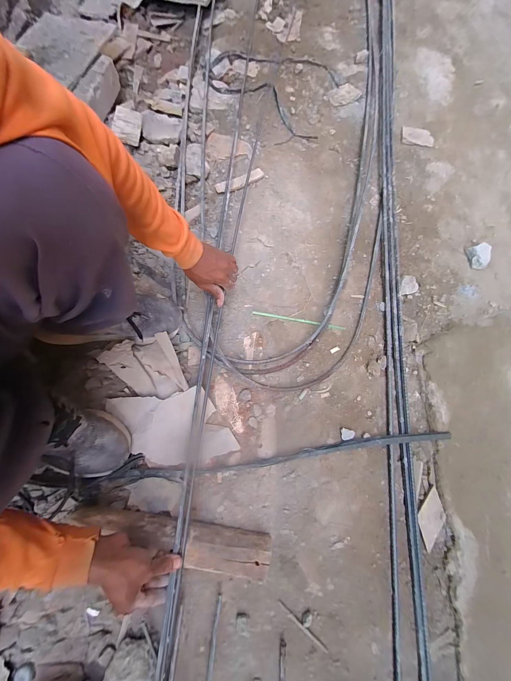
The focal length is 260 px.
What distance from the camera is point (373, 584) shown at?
503 millimetres

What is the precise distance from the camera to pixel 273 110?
0.855 metres

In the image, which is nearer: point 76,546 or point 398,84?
point 76,546

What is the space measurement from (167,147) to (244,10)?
2.671 feet

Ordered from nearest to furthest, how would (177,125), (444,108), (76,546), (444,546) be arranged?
1. (76,546)
2. (444,546)
3. (177,125)
4. (444,108)

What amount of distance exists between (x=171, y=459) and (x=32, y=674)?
38.5cm

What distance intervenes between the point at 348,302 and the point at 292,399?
11.40 inches

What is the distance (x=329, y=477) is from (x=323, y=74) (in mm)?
1309

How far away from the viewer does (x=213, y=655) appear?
0.441 m

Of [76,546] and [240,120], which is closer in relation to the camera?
[76,546]

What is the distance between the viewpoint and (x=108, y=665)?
1.405 ft

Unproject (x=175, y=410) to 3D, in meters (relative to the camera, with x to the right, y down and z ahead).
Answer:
(-0.164, 0.143, 0.528)

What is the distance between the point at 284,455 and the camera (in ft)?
1.768

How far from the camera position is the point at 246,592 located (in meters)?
0.479

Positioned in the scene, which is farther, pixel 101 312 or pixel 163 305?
pixel 163 305

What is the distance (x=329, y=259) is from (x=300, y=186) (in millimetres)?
252

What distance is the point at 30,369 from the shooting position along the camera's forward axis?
1.655 feet

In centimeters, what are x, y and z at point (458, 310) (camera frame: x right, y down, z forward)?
(54.1, -8.1, 68.4)

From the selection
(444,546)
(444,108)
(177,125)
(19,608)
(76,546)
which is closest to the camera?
(76,546)

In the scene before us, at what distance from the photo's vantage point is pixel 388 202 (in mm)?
753

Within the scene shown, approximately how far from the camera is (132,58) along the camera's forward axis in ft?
2.958

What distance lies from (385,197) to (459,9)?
3.487 feet

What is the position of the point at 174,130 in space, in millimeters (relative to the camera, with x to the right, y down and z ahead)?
(-244, -634, 774)
